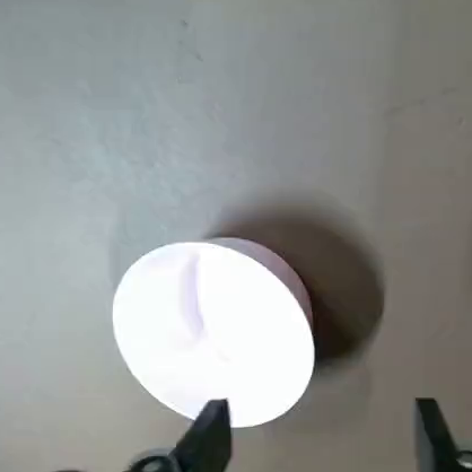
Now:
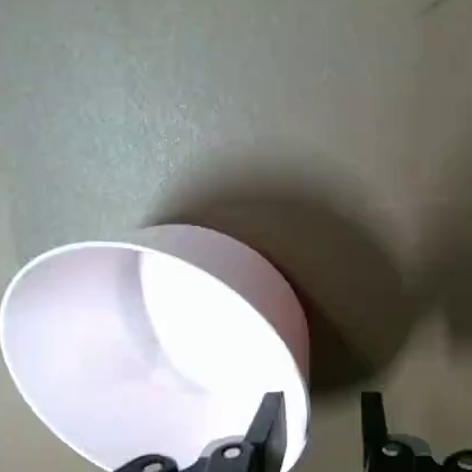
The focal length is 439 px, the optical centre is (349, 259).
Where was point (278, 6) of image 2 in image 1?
[302, 108]
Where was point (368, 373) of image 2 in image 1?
[353, 345]
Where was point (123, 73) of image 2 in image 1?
[203, 143]
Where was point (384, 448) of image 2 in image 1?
on the gripper
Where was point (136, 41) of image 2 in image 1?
[213, 124]
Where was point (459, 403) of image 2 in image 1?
[416, 368]
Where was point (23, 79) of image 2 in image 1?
[137, 144]
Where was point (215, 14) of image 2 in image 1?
[263, 111]
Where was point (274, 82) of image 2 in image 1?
[297, 151]
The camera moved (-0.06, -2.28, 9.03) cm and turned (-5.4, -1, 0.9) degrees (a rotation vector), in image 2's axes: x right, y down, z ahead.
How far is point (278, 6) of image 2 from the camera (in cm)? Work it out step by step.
Match in image 1: (302, 108)
Lens distortion: small
With the camera's turn undone = (302, 108) rotated by (5.4, 1, -0.9) degrees = (305, 61)
Shift in y = 61 − 6 = 55 px
Pixels from centre = 61 − 259 = -198 px
Depth = (focal length × move down − pixels from centre × move ahead) / shift = (439 × (-2.28) − (-198) × 9.03) / 55 = (-1000.92 − (-1787.94)) / 55 = 787.02 / 55 = 14.3 cm
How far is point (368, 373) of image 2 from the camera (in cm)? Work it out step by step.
Match in image 1: (353, 345)
Lens distortion: small
With the camera's turn undone = (353, 345) rotated by (5.4, 1, -0.9) degrees = (362, 303)
Shift in y = 303 − 373 = -70 px
Pixels from centre = 303 − 259 = 44 px
Depth = (focal length × move down − pixels from centre × move ahead) / shift = (439 × (-2.28) − 44 × 9.03) / (-70) = (-1000.92 − 397.32) / (-70) = -1398.24 / (-70) = 20.0 cm
